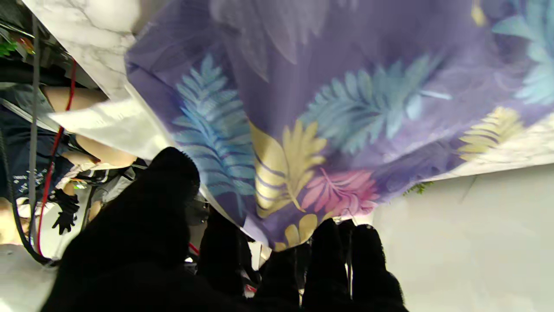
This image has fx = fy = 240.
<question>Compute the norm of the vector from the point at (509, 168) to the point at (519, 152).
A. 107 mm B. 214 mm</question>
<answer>A</answer>
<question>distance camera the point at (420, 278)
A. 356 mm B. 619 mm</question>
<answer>B</answer>
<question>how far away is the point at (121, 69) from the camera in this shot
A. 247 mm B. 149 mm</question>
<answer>A</answer>
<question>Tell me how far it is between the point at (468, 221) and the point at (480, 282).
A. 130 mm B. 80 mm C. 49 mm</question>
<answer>A</answer>
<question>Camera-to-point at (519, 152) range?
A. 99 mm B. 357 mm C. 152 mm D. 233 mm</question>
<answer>B</answer>
